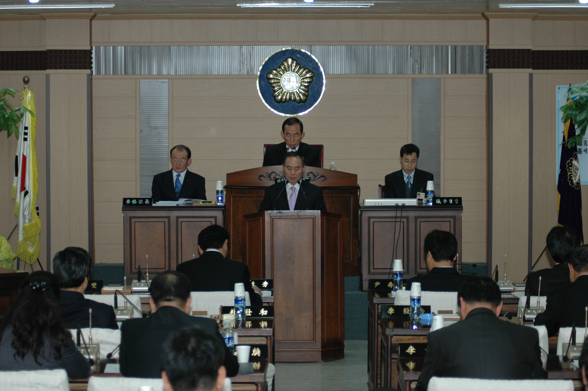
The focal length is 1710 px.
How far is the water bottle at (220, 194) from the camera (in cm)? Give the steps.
Endpoints: (220, 180), (220, 205)
Actual size ≈ 21.9 cm
Size in pixels = 205 - 180 = 25 px
Depth = focal length × actual size / size in pixels = 1710 × 21.9 / 25 = 1498.0 cm
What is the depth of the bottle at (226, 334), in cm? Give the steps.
Endpoints: (225, 314), (232, 354)
Actual size ≈ 18.9 cm
Size in pixels = √((232 - 225)² + (354 - 314)²) = 41 px
Depth = focal length × actual size / size in pixels = 1710 × 18.9 / 41 = 788.3 cm
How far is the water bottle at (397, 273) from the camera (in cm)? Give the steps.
Endpoints: (396, 259), (396, 291)
Actual size ≈ 22.2 cm
Size in pixels = 291 - 259 = 32 px
Depth = focal length × actual size / size in pixels = 1710 × 22.2 / 32 = 1186.3 cm
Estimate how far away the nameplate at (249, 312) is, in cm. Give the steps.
Endpoints: (220, 312), (273, 311)
Actual size ≈ 31.4 cm
Size in pixels = √((273 - 220)² + (312 - 311)²) = 53 px
Depth = focal length × actual size / size in pixels = 1710 × 31.4 / 53 = 1013.1 cm
